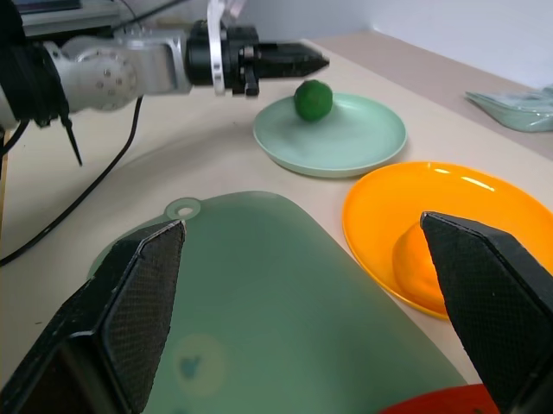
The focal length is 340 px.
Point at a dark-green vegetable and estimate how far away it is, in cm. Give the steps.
Pixel: (313, 99)
Opposite edges: (298, 115), (328, 85)
Span in the image = sqrt((328 - 298)^2 + (115 - 85)^2) = 42 px
Actual span: about 5.5 cm
Distance from the camera = focal length * actual span / span in the image = 340 * 5.5 / 42 = 44.5 cm
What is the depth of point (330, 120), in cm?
48.0
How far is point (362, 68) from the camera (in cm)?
65.1
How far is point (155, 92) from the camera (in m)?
0.34
